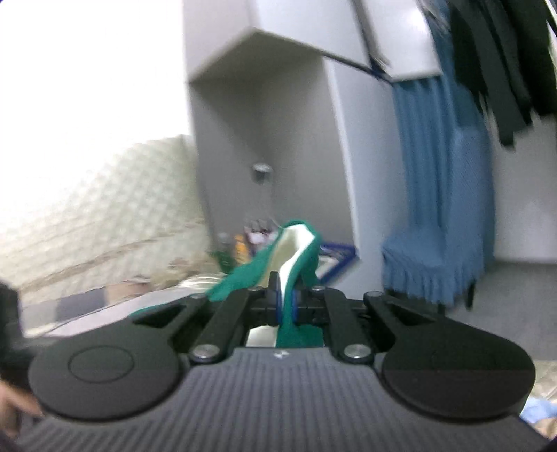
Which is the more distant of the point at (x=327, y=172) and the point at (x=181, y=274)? The point at (x=327, y=172) is the farther one.
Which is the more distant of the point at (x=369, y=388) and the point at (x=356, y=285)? The point at (x=356, y=285) is the farther one.
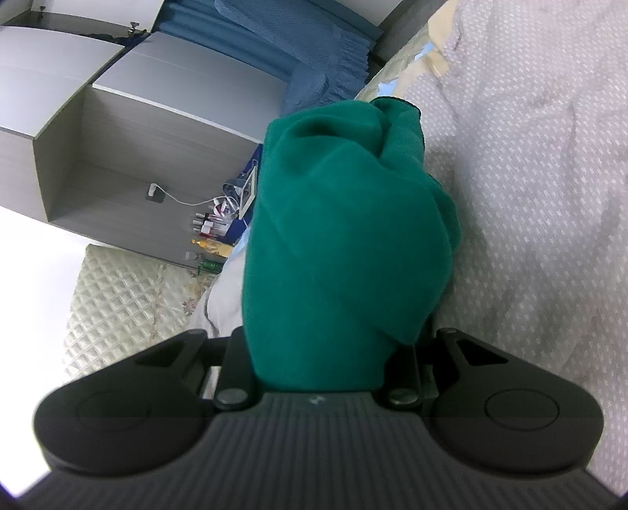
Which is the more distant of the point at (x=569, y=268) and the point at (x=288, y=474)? The point at (x=569, y=268) is the farther one.
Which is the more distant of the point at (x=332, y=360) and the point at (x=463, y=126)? The point at (x=463, y=126) is the farther one.
